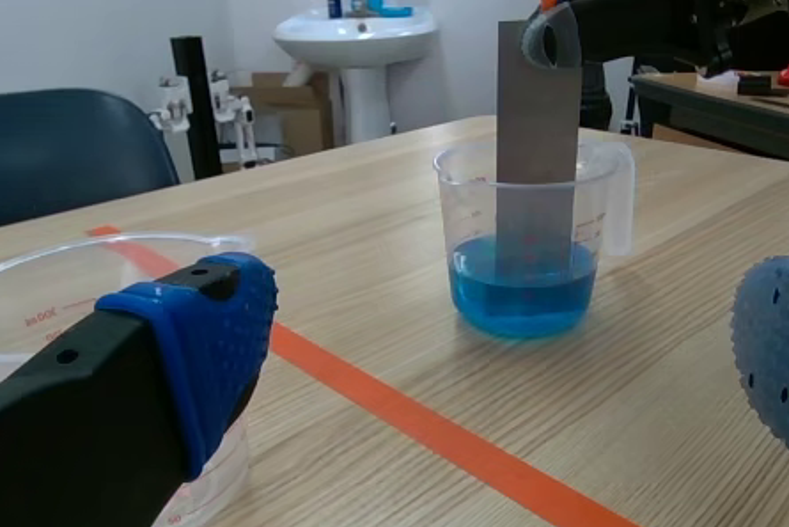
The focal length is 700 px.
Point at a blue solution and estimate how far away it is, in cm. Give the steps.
Location: (522, 302)
Opposite edges: (450, 281), (592, 296)
Apparent size = √((592 - 450)² + (296 - 281)²) = 143 px
Real size ≈ 7.4 cm
Distance = focal length × real size / apparent size = 700 × 7.4 / 143 = 36.2 cm
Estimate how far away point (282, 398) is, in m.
0.317
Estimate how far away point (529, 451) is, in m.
0.281
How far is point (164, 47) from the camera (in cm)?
223.9
